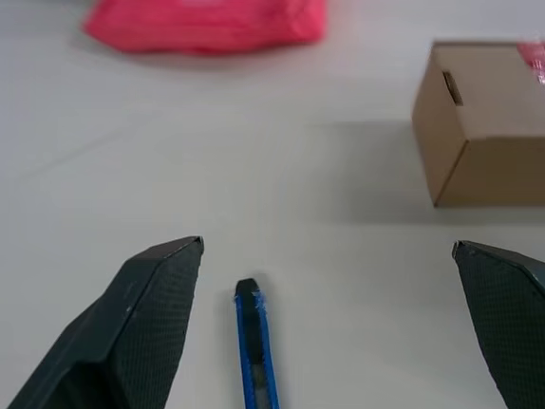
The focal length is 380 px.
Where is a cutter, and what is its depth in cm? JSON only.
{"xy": [258, 369], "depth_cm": 17.7}
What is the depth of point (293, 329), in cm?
18.9
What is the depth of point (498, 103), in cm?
20.4
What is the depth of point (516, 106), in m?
0.201
